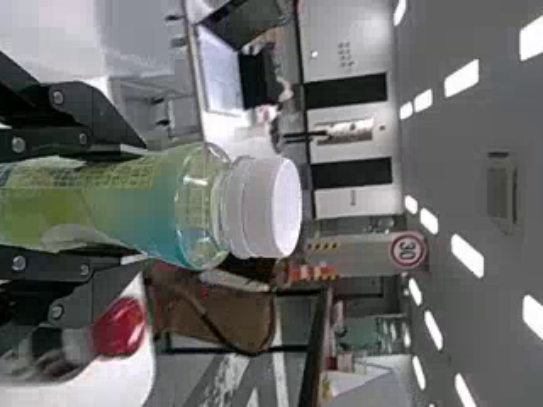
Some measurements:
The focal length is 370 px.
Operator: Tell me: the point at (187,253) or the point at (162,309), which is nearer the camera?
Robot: Looks like the point at (187,253).
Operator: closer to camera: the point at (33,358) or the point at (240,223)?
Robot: The nearer one is the point at (240,223).
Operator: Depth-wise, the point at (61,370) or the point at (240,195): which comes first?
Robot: Pretty sure it's the point at (240,195).
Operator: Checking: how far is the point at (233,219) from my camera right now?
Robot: Looks like 12.3 centimeters.
